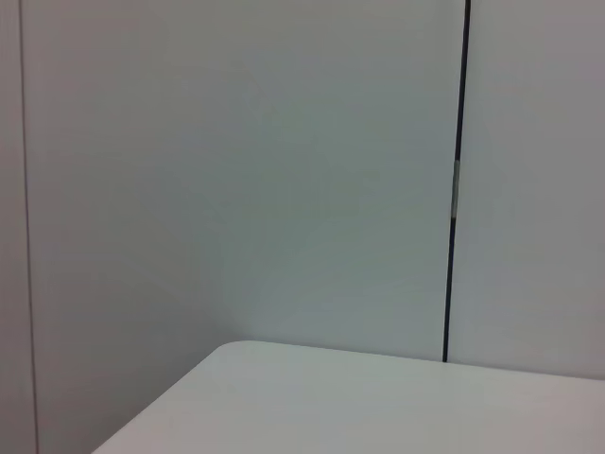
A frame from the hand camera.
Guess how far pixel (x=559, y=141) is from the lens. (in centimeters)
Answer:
That's 43.5cm.
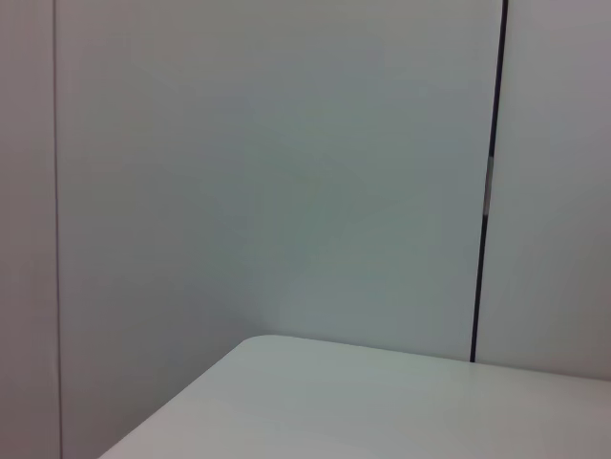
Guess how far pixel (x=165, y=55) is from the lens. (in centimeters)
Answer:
That's 52.5cm.
